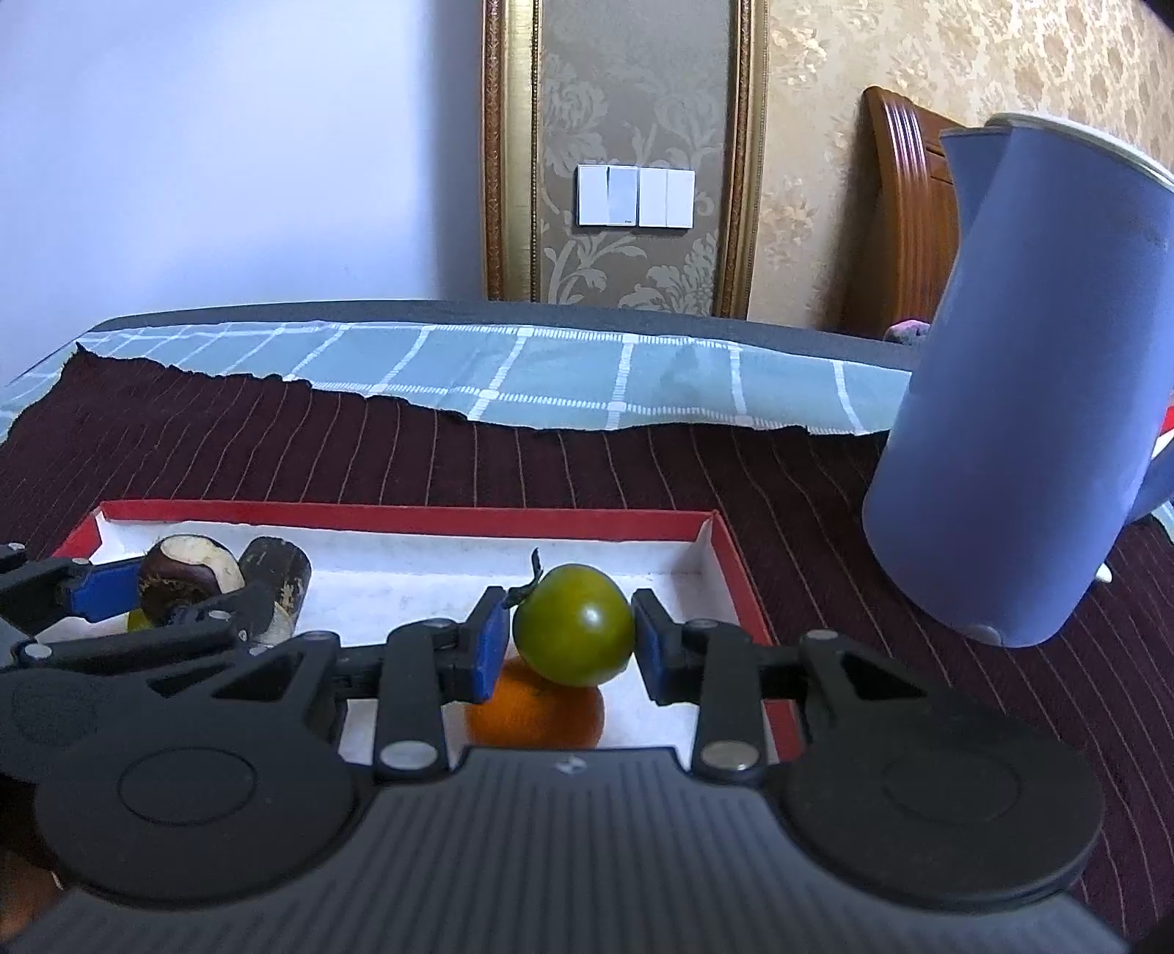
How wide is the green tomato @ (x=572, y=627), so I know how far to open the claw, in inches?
About 1.1 in

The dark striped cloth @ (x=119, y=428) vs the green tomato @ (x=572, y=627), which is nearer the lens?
The green tomato

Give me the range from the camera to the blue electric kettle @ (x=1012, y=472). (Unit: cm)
About 16.9 cm

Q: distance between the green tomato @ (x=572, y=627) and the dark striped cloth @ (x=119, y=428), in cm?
About 42.6 cm

